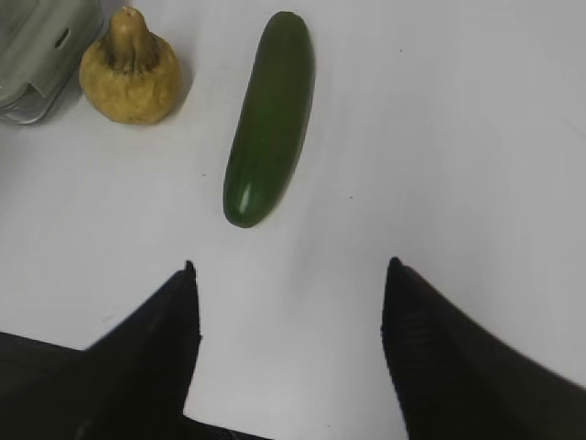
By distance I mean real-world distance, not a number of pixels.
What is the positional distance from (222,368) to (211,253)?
7.9cm

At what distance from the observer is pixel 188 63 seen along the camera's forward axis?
37.7 cm

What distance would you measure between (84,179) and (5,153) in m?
0.070

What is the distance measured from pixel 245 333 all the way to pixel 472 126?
23.0cm

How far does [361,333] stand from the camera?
30.4cm

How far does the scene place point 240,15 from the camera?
1.281ft

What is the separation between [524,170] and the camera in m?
0.337

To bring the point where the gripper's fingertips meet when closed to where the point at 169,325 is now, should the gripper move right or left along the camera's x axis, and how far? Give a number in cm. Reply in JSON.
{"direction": "left", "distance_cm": 2.5}

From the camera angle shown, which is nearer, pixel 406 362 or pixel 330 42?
pixel 406 362

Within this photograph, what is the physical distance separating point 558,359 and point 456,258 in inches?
3.47

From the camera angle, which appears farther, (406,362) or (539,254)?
(539,254)

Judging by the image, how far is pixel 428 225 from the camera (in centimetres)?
32.6

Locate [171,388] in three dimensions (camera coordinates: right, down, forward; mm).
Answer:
(-26, 39, 97)

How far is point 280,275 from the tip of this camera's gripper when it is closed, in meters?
0.199

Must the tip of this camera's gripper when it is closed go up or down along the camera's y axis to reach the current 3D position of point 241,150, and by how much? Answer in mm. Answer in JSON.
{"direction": "up", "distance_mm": 62}

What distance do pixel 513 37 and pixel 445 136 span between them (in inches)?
4.33

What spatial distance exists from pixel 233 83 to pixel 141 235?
14.1 cm

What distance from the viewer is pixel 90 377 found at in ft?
0.238

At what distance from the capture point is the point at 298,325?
307mm

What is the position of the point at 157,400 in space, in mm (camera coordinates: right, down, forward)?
(-27, 38, 88)

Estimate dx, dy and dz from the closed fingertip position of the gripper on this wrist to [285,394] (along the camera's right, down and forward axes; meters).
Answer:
(-0.005, 0.099, 0.173)

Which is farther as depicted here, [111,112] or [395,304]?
[111,112]

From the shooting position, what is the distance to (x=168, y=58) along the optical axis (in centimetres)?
32.6

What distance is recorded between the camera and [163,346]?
0.299 feet

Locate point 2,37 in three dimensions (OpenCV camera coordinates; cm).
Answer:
(-20.4, -11.5, 31.4)
